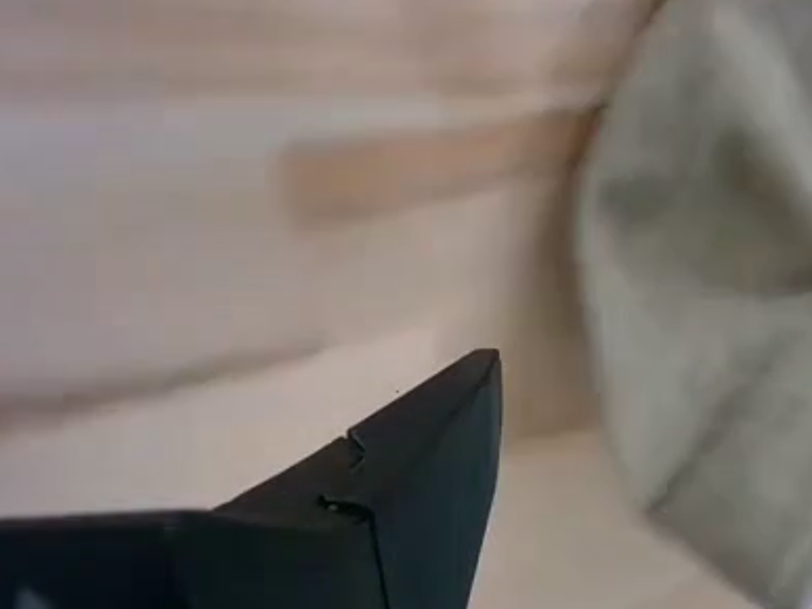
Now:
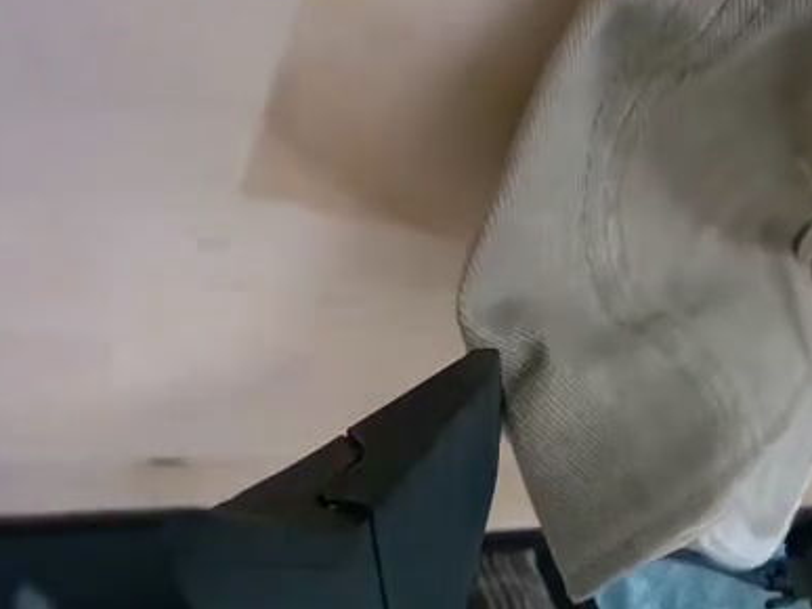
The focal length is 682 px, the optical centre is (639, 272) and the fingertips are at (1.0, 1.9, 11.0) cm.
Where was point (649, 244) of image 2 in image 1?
[705, 337]
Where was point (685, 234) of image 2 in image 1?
[730, 313]
